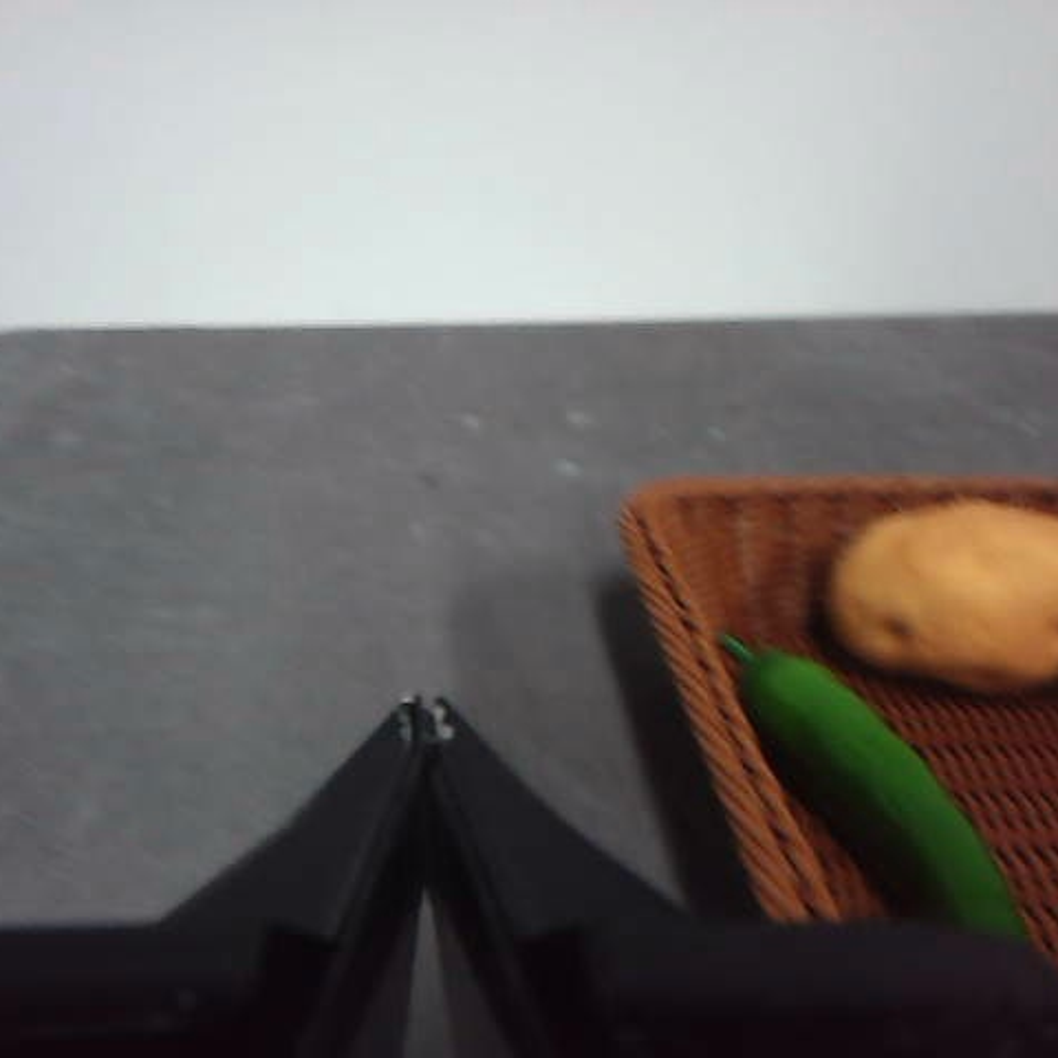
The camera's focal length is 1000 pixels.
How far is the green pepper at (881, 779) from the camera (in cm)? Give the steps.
Actual size: about 3.1 cm
Edge pixels: (831, 826), (913, 750)
Size in the image = sqrt((913 - 831)^2 + (826 - 750)^2) = 112 px
Distance = focal length * actual size / size in the image = 1000 * 3.1 / 112 = 27.7 cm
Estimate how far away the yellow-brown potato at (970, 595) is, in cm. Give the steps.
Actual size: about 6.3 cm
Edge pixels: (970, 501), (970, 688)
Size in the image = 688 - 501 = 187 px
Distance = focal length * actual size / size in the image = 1000 * 6.3 / 187 = 33.7 cm
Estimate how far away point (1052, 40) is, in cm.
69.6
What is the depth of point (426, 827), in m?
0.12
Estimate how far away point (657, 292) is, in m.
0.77
